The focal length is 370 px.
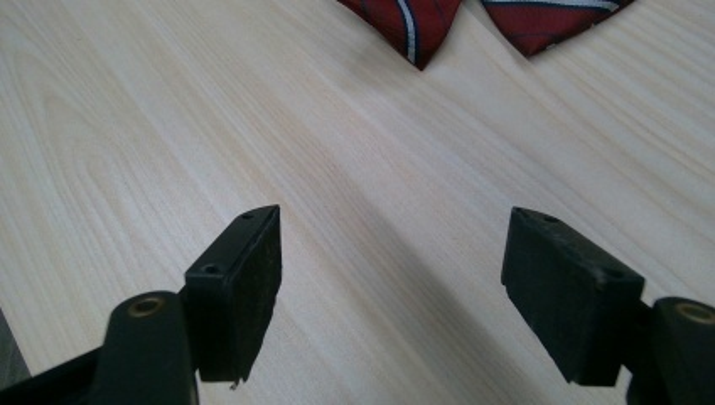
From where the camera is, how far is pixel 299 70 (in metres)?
0.186

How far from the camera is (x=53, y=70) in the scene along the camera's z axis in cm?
20.8

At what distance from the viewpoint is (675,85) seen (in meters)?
0.159

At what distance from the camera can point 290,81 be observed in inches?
7.27

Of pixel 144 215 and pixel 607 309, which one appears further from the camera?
pixel 144 215

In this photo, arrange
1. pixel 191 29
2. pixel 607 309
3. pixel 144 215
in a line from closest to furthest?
pixel 607 309 < pixel 144 215 < pixel 191 29

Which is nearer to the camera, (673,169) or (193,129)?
(673,169)

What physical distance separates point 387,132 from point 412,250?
2.20 inches

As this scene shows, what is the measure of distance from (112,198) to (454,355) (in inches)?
6.86

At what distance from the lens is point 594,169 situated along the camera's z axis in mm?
154

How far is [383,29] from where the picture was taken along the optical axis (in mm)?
164

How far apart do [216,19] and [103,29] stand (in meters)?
0.070

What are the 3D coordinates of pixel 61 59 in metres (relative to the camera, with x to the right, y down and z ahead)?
(-0.170, -0.082, 0.209)

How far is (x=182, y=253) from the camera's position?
0.548 ft

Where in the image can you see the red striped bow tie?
(408, 21)

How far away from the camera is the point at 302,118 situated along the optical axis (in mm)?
178

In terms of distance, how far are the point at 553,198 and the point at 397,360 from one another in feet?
0.304

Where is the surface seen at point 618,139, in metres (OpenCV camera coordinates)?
(0.112, -0.027, 0.156)
